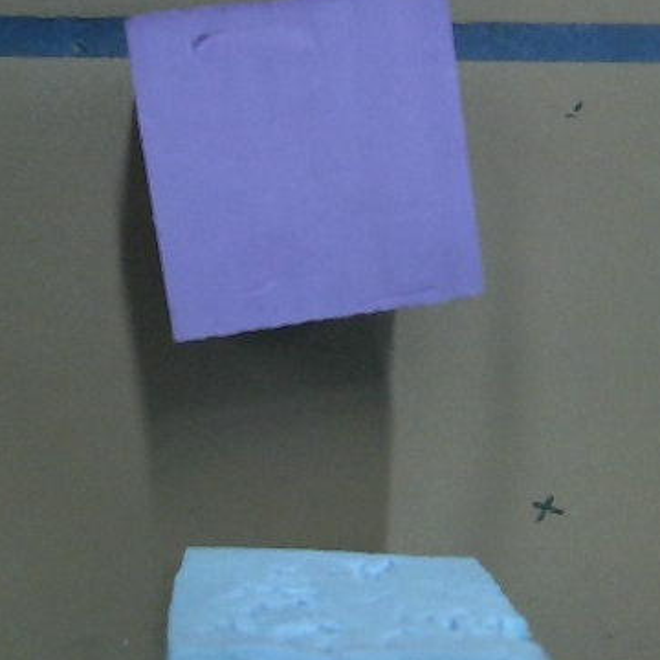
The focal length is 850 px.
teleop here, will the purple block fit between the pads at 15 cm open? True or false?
true
